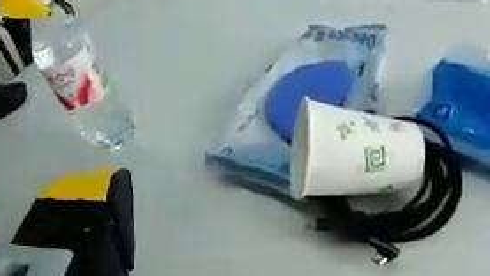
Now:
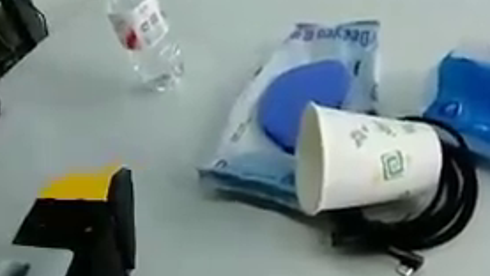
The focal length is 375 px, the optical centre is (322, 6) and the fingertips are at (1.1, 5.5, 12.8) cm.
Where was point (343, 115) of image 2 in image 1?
[335, 111]
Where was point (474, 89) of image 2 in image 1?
[466, 94]
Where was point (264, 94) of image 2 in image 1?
[272, 89]
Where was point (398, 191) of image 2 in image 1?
[380, 184]
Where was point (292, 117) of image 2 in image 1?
[293, 111]
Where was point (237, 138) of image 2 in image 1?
[244, 128]
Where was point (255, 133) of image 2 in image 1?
[261, 125]
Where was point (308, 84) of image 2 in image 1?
[313, 81]
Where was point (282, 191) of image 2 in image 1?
[278, 179]
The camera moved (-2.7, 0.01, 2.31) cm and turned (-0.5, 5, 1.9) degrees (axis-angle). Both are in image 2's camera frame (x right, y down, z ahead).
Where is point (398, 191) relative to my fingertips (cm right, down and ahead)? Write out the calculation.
Same point in image 1: (380, 184)
Lens distortion: significant, but it mostly cancels in the depth
With the camera's turn undone = (380, 184) rotated by (0.5, -5, -1.9) degrees = (352, 177)
Shift in x = 352 - 398 = -46 px
Pixels from centre = 352 - 322 = 30 px
Depth = (focal length * move right - pixels from centre * move ahead) / shift = (375 * (-2.7) - 30 * 2.31) / (-46) = (-1012.5 - 69.3) / (-46) = -1081.8 / (-46) = 23.5 cm
Right of the camera ≈ 5.3 cm
Down from the camera ≈ 12.9 cm
Offset = (right, down, depth) - fingertips = (5.3, 12.9, 23.5) - (1.1, 5.5, 12.8) = (4.2, 7.4, 10.7) cm
Between the fingers? no
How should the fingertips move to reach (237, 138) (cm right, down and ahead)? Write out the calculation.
Same point in image 1: (244, 128)
Lens distortion: significant, but it mostly cancels in the depth
With the camera's turn undone = (244, 128) rotated by (0.5, -5, -1.9) degrees = (214, 130)
Shift in x = 214 - 237 = -23 px
Pixels from centre = 214 - 322 = -108 px
Depth = (focal length * move right - pixels from centre * move ahead) / shift = (375 * (-2.7) - (-108) * 2.31) / (-23) = (-1012.5 - (-249.48)) / (-23) = -763.02 / (-23) = 33.2 cm
Right of the camera ≈ -8.0 cm
Down from the camera ≈ 12.4 cm
Offset = (right, down, depth) - fingertips = (-8.0, 12.4, 33.2) - (1.1, 5.5, 12.8) = (-9.1, 6.9, 20.4) cm
Between the fingers? no
